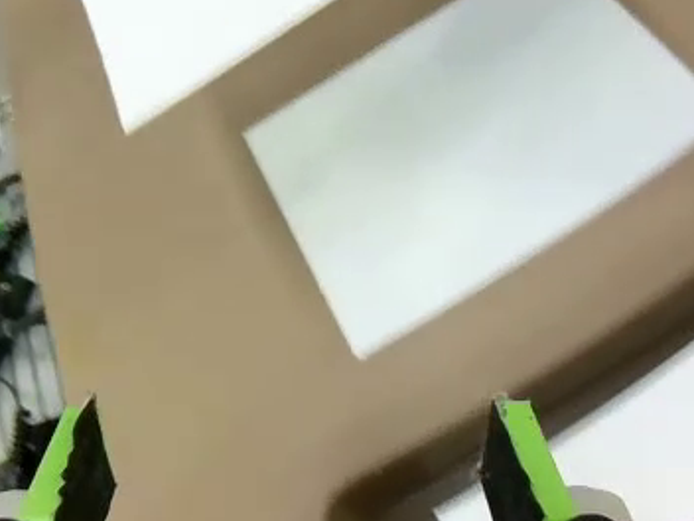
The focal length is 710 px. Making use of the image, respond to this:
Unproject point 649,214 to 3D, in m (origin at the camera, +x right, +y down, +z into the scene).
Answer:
(0.192, -0.026, 0.423)

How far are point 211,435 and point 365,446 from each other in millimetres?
108

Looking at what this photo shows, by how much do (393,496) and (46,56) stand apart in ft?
1.90

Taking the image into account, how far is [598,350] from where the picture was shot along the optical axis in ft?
1.26

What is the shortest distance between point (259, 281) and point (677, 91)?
1.059 feet

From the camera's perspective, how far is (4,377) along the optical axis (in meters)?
0.73

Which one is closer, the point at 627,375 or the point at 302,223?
the point at 627,375

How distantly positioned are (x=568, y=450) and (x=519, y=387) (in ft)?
0.16

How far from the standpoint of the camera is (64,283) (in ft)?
1.83

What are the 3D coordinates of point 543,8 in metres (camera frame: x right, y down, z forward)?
(0.154, -0.190, 0.511)

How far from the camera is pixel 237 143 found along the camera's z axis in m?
0.56

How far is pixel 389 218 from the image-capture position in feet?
1.59

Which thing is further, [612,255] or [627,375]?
[612,255]

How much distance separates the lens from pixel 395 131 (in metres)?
0.51

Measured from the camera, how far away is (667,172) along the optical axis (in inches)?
16.91

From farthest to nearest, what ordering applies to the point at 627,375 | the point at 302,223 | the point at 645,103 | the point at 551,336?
the point at 302,223 > the point at 645,103 > the point at 551,336 > the point at 627,375

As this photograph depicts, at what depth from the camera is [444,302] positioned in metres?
0.45

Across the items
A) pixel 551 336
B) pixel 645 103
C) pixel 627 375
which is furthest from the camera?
pixel 645 103

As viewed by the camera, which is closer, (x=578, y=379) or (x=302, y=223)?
(x=578, y=379)

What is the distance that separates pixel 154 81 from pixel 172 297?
24.5 cm

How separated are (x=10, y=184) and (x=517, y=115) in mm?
645

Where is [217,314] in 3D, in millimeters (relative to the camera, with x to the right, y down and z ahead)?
(-91, 39, 499)

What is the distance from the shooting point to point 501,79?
498 millimetres
